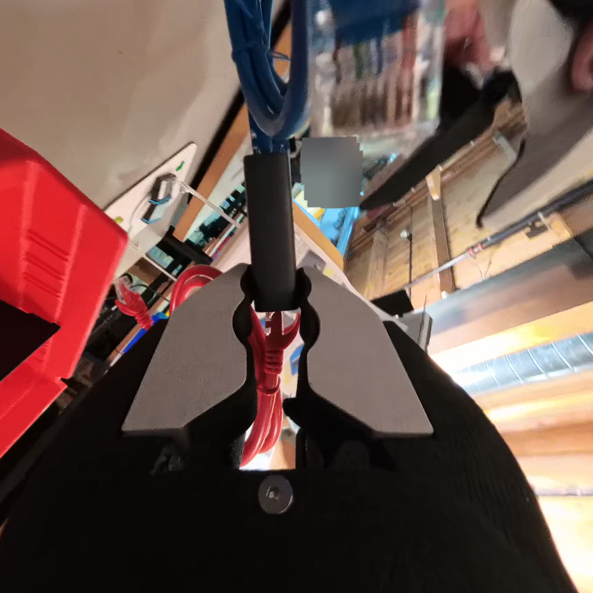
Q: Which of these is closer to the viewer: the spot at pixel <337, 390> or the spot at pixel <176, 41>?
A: Closer: the spot at pixel <337, 390>
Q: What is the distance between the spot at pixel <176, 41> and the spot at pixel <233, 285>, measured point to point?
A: Best guess: 282 millimetres.
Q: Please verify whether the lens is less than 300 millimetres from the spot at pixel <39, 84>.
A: yes
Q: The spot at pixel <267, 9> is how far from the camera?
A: Roughly 108 millimetres from the viewpoint.
